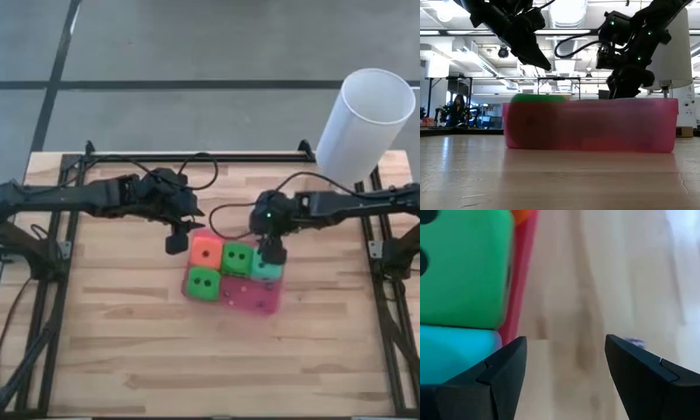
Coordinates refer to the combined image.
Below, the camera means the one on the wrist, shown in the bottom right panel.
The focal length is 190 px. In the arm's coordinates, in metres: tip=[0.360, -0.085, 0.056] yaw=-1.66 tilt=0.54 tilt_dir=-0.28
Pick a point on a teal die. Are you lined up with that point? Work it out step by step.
Teal die: at (424, 353)
Spot straight below the gripper: (555, 346)
Gap right in the picture ≈ -0.068 m
Gap up in the picture ≈ -0.003 m
Picture right, in the arm's axes = (cos(yaw), sin(yaw)) = (cos(-1.66), sin(-1.66)) = (-0.089, -0.996)
Picture up, in the arm's axes = (-sin(yaw), cos(yaw)) = (0.996, -0.089)
Move = gap right × picture right + gap up × picture up = -0.068 × (-0.089, -0.996) + (-0.003) × (0.996, -0.089) = (0.003, 0.068) m
New position = tip + move = (0.360, -0.085) + (0.003, 0.068) = (0.363, -0.017) m
Distance to move = √(0.003² + 0.068²) = 0.068 m
Lined up (within 0.02 m)? 0.068 ≥ 0.02, so no
